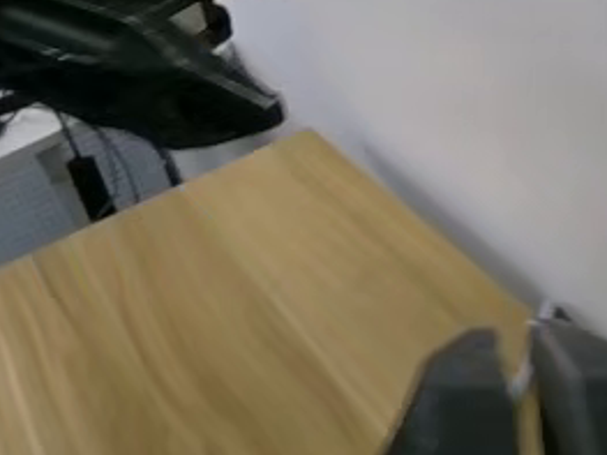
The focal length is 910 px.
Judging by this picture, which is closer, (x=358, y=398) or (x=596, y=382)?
(x=596, y=382)

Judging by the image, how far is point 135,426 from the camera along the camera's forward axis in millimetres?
534

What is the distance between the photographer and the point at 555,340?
86mm

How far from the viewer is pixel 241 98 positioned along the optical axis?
0.172m

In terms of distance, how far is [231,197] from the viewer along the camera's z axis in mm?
698

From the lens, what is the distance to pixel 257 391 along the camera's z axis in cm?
53.3

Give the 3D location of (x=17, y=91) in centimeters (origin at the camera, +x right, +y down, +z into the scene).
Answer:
(-6.2, -3.0, 20.9)

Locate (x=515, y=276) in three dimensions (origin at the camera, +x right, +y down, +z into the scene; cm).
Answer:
(12.8, 2.9, 53.3)

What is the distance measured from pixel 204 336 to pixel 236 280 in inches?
2.03

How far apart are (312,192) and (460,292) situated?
173 mm

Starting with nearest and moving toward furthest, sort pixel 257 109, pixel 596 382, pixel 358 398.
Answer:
pixel 596 382 < pixel 257 109 < pixel 358 398

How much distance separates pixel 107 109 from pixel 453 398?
132mm

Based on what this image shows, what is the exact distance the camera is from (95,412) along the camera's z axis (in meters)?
0.550

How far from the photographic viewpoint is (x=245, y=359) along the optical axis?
0.558 metres

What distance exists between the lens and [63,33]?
0.189 metres

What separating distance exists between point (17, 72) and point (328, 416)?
0.338 meters

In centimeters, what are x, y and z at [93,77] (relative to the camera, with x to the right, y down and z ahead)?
(-4.1, -2.9, 18.7)

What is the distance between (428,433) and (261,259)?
1.838 ft

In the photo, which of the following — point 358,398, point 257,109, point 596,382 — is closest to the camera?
point 596,382

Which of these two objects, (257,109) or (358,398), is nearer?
(257,109)

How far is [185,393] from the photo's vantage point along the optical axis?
54.8 centimetres

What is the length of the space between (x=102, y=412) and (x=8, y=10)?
1.265 feet
